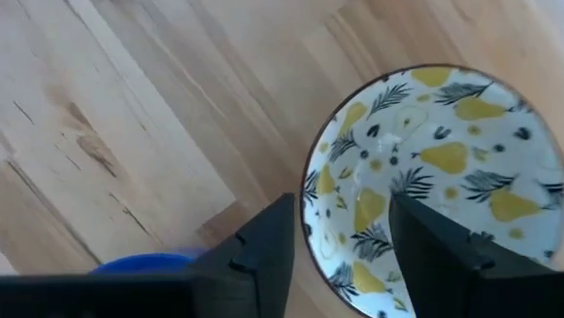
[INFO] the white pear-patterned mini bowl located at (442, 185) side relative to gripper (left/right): right
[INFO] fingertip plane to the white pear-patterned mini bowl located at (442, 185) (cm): 6
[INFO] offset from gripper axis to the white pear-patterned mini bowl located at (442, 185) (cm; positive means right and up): (6, -2)
